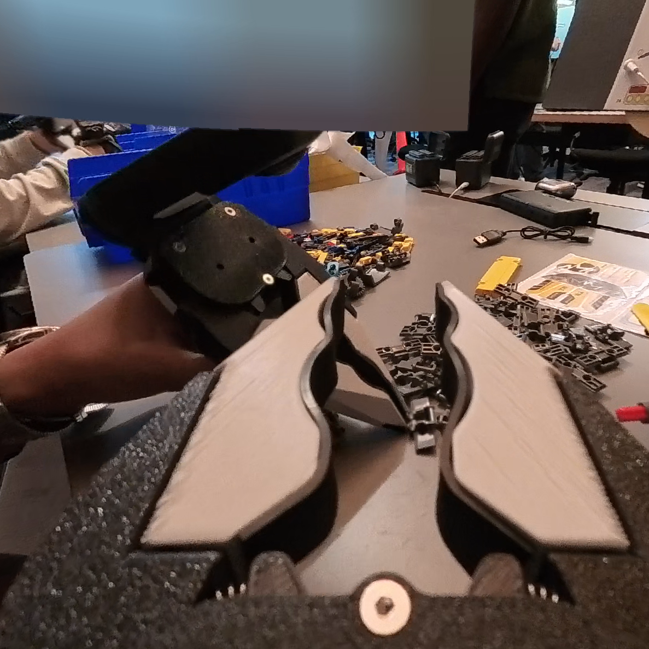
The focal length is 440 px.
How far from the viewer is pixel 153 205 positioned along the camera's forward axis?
202mm

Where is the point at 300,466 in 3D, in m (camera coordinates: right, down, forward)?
(-0.003, 0.024, 0.075)

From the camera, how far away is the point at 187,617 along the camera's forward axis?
0.178 ft

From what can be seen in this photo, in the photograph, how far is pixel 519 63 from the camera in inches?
38.21

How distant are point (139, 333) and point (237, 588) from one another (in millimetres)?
194

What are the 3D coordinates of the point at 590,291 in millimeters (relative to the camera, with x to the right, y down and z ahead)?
(247, -31, 370)

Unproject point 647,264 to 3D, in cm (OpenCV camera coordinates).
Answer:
(33.4, -6.2, 40.4)

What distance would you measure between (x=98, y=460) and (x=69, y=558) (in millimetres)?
231

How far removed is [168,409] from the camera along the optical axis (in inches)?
3.59

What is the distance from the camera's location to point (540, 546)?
0.191 ft

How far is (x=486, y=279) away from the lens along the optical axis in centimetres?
40.3

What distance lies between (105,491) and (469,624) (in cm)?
5.8

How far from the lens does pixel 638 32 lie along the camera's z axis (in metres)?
0.380

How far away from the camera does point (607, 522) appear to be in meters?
0.059

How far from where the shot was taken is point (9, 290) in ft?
3.058
